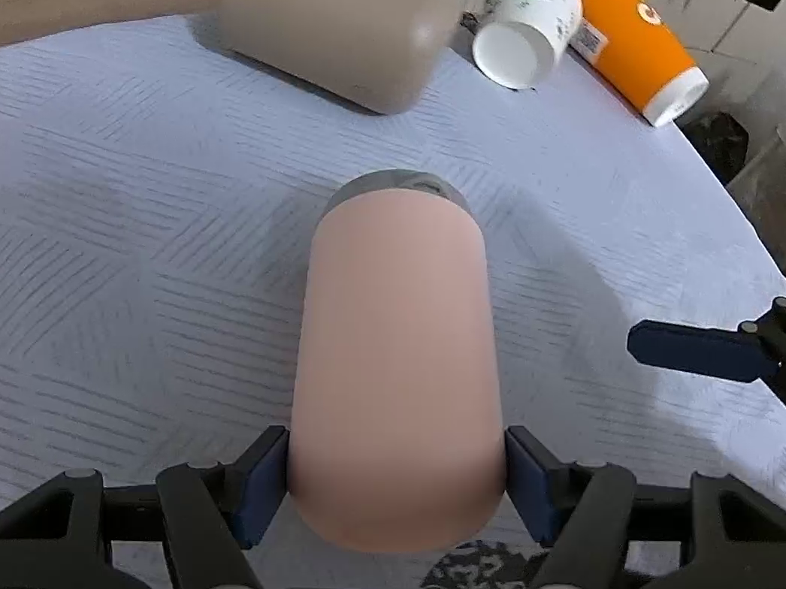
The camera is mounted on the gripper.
Query: Distance from the pink cup at (396, 360) to the object at (333, 26)? A rough figure will do. Use a full sentence.
Result: The object at (333, 26) and the pink cup at (396, 360) sit about 17 cm from each other.
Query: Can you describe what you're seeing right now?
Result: A smooth pale pink object sits between my dark gripper fingers over a light, line-patterned surface, with a taupe object and two paper cups further back.
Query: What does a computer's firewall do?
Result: Filters network traffic to block unwanted connections
Query: What does the pink cup at (396, 360) measure across? A rough figure will do. Use a full sentence.
Result: Side to side, the width of the pink cup at (396, 360) is about 5 cm.
Query: Which lies at the greater depth: the object at (333, 26) or the pink cup at (396, 360)? Use a full sentence.
Result: Between the object at (333, 26) and the pink cup at (396, 360), the greater distance from the camera belongs to the object at (333, 26).
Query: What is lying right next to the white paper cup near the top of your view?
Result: An orange paper cup is lying next to the white one.
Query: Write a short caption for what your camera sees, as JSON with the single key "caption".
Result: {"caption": "A pale pink rounded object between two dark gripper fingers above a light patterned surface"}
